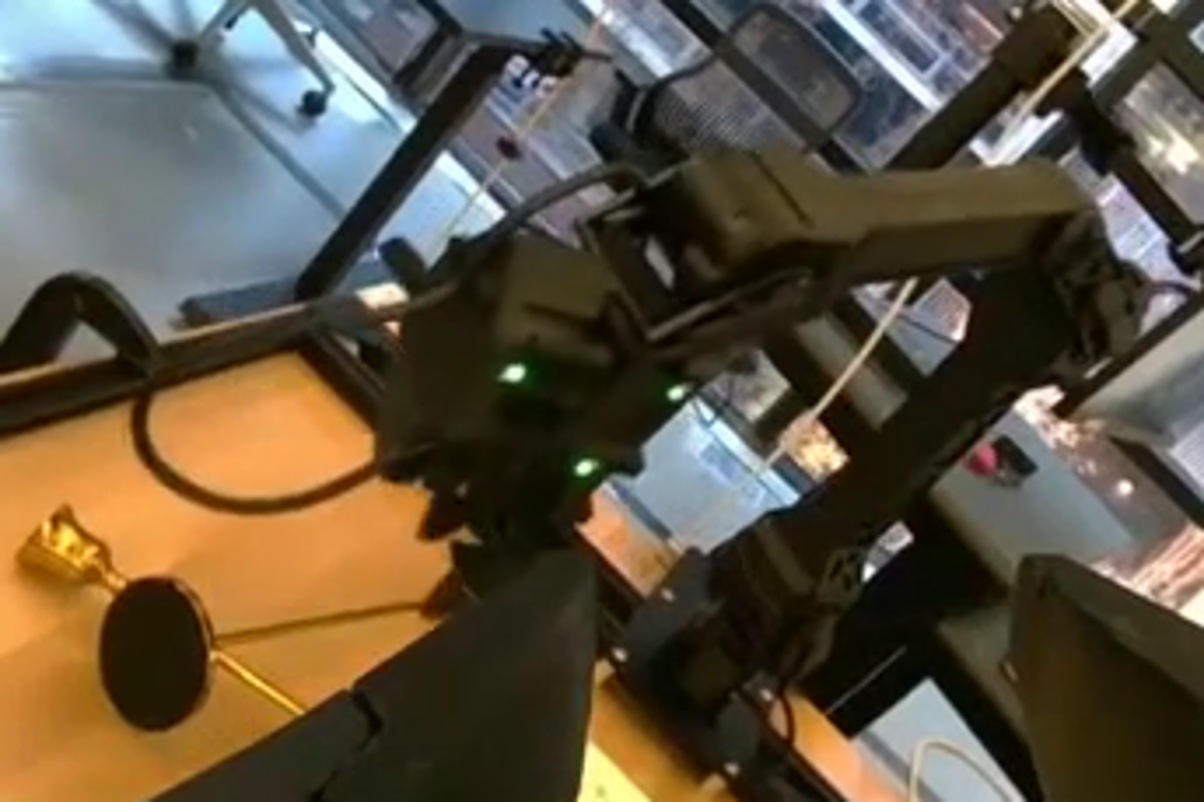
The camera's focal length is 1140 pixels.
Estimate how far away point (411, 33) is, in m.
3.32
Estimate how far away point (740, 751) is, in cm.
76.9
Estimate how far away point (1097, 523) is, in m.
1.46
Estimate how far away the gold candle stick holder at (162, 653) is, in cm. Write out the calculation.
True span ≈ 5.7 cm
Edge pixels: (103, 683), (194, 595)
Span in the image = √((194 − 103)² + (683 − 595)²) = 127 px
Depth = focal length × true span ÷ span in the image = 1140 × 5.7 ÷ 127 = 51.2 cm
